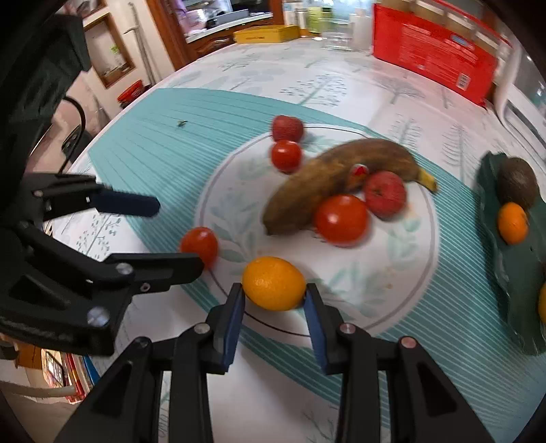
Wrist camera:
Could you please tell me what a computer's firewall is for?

A firewall monitors network traffic and blocks connections that are not allowed.

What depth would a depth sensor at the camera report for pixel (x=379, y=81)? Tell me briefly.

Somewhere near 240 millimeters.

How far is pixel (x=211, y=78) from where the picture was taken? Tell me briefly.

Roughly 308 millimeters.

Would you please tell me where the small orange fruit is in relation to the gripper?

The orange fruit is between the tips of the black gripper's fingers.

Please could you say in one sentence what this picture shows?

The picture shows a black gripper picking up a small round fruit from among other produce on a table.

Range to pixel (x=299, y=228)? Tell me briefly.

Depth: 139 millimeters.

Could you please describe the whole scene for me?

A black gripper reaches over a table with a patterned covering and holds a small orange fruit above a round pale plate. Several red fruits and a long brown curved item lie around it, and a dark green bowl with more produce sits to the right. A red container and other household items are visible in the background.

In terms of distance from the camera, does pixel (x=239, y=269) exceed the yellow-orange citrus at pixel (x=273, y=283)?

yes

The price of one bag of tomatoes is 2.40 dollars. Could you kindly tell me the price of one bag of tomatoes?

2.40 dollars

